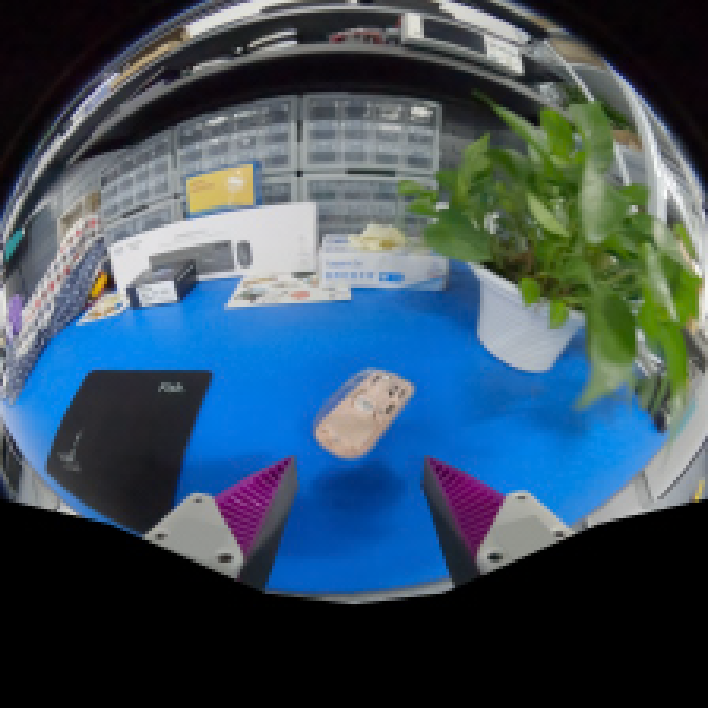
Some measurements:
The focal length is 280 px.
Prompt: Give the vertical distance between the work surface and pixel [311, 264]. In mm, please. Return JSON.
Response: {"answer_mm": 20}

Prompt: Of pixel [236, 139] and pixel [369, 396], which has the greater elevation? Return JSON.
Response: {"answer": "pixel [236, 139]"}

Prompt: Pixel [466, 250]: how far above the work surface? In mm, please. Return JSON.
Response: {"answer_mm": 133}

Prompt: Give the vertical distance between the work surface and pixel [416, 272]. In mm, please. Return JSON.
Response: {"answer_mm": 34}

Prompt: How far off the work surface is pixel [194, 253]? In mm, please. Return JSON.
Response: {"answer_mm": 69}

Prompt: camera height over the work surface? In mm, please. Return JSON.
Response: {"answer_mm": 207}

